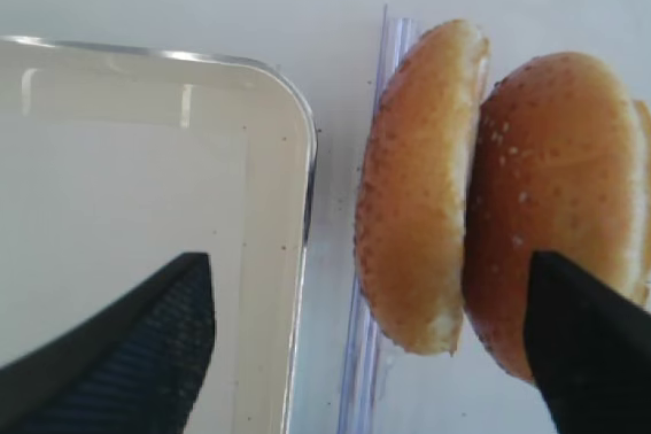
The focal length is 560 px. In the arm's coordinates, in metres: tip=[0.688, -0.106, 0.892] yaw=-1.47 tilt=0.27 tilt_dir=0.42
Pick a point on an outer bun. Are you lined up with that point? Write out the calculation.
Outer bun: at (563, 203)
Going straight down, the gripper lands at: (372, 272)
Gap right in the image ≈ 0.043 m
Gap up in the image ≈ 0.019 m
Image right, in the arm's axes = (cos(yaw), sin(yaw)) = (cos(-1.47), sin(-1.47)) = (0.101, -0.995)
Image up, in the arm's axes = (-sin(yaw), cos(yaw)) = (0.995, 0.101)
Move = gap right × image right + gap up × image up = 0.043 × (0.101, -0.995) + 0.019 × (0.995, 0.101) = (0.023, -0.041) m
Target = tip + move = (0.688, -0.106) + (0.023, -0.041) = (0.711, -0.147) m
Distance to move = √(0.023² + (-0.041)²) = 0.047 m
Lined up (within 0.02 m)? 0.047 ≥ 0.02, so no
